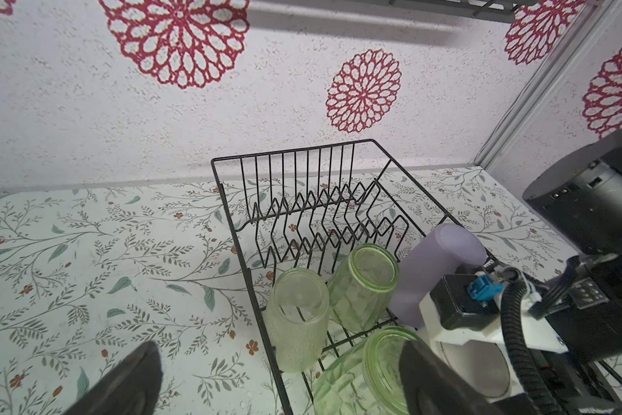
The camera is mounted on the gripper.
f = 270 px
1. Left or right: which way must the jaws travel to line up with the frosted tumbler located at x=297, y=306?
right
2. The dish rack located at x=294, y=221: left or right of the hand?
right
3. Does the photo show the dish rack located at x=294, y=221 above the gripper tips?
yes
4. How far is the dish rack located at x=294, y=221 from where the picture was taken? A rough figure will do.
52 cm
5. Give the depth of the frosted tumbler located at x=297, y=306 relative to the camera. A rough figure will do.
26 cm
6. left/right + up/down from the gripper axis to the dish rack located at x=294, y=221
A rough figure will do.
right: 3 cm, down: 17 cm
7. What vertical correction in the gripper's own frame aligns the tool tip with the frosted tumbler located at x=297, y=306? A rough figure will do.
down: 11 cm
